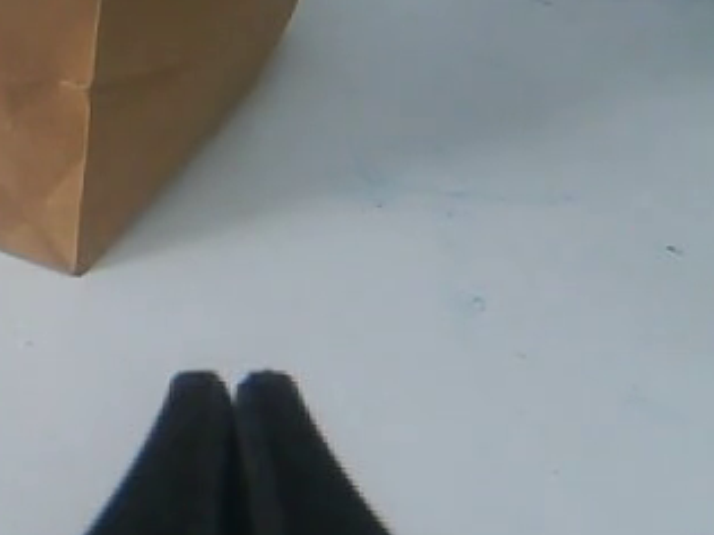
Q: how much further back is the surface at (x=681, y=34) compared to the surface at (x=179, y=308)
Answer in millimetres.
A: 168 mm.
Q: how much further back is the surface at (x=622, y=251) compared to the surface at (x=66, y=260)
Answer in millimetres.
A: 60 mm.
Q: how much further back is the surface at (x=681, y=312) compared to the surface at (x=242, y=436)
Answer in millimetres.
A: 217 mm.
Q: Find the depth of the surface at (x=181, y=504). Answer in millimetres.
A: 89 mm.
